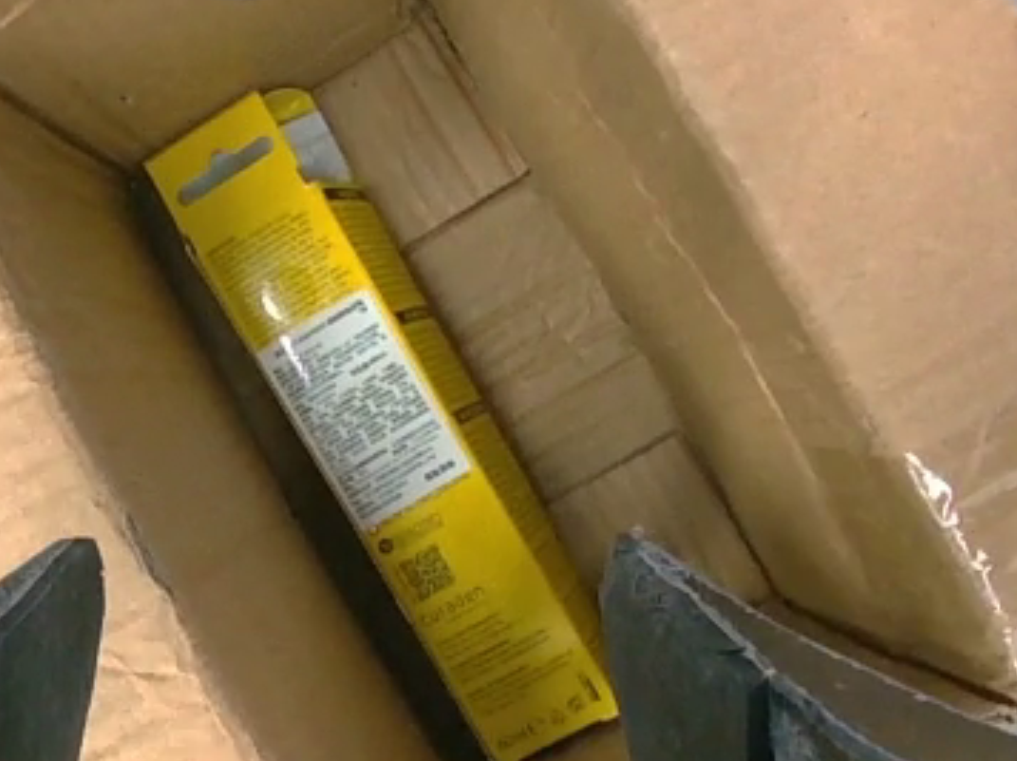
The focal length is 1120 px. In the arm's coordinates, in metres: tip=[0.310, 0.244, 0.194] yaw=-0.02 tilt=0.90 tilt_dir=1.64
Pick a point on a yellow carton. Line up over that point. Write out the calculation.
Yellow carton: at (371, 428)
Where the gripper would land: (416, 504)
Error right in the picture ≈ -0.011 m
Error up in the picture ≈ 0.020 m
Picture right, in the arm's axes = (cos(yaw), sin(yaw)) = (cos(-0.02), sin(-0.02)) = (1.000, -0.020)
Picture up, in the arm's axes = (-sin(yaw), cos(yaw)) = (0.020, 1.000)
Move = error right × picture right + error up × picture up = -0.011 × (1.000, -0.020) + 0.020 × (0.020, 1.000) = (-0.011, 0.020) m
Goal = tip + move = (0.310, 0.244) + (-0.011, 0.020) = (0.299, 0.264) m
Distance to move = √((-0.011)² + 0.020²) = 0.023 m
Already lined up (within 0.02 m)? 0.023 ≥ 0.02, so no
